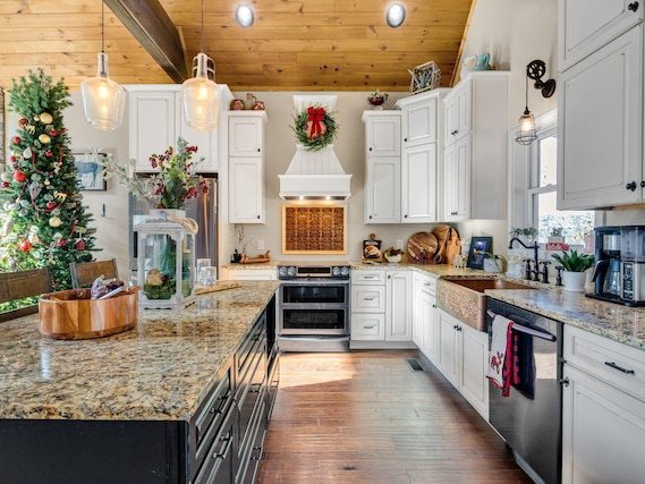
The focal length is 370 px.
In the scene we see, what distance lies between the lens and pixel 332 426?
242 cm

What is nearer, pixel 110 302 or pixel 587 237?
pixel 110 302

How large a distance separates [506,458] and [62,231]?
12.8 ft

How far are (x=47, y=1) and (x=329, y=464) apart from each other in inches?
196

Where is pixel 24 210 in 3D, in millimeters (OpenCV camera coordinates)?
(-2717, -289, 3268)

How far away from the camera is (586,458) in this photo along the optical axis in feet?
4.90

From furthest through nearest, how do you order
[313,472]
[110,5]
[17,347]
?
1. [110,5]
2. [313,472]
3. [17,347]

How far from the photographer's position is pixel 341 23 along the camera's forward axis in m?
4.06

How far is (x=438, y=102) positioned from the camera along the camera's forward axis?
3.87m

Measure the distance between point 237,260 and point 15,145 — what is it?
7.77ft

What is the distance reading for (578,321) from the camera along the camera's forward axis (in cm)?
152

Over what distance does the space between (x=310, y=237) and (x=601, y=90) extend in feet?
10.8

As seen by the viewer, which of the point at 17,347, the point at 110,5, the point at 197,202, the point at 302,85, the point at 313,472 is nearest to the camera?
the point at 17,347

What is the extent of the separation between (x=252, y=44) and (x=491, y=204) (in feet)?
10.2

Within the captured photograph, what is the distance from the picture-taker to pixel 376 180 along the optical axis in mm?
4284

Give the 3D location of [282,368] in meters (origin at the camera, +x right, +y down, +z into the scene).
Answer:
(-0.37, 1.19, 3.45)

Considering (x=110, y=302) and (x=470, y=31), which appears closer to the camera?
(x=110, y=302)

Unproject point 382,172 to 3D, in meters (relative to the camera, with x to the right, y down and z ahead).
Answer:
(0.68, -0.79, 4.28)

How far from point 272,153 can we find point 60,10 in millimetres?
2633

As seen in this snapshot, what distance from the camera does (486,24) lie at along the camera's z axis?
3657 mm

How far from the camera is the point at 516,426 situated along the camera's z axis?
196 cm

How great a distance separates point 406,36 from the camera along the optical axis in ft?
13.8

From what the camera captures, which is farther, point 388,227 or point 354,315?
point 388,227
